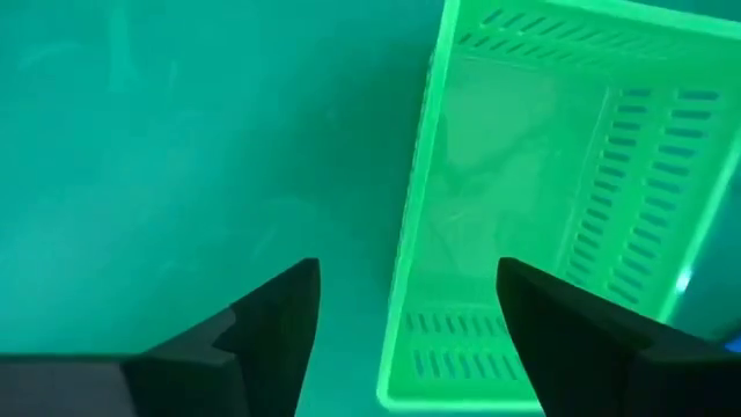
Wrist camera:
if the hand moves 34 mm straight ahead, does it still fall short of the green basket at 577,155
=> yes
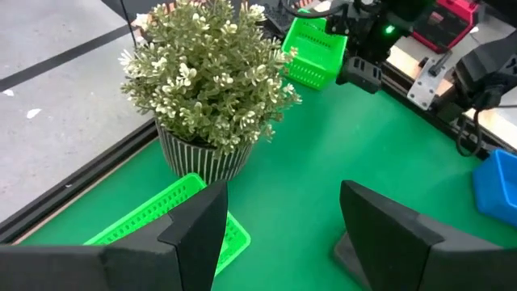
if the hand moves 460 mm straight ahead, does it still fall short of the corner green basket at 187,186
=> no
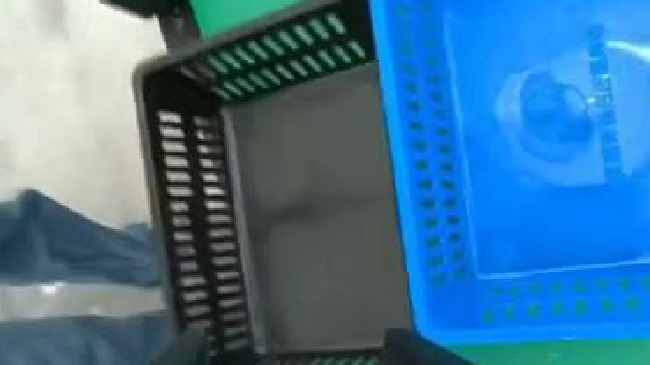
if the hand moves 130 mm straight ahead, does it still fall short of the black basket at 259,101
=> yes
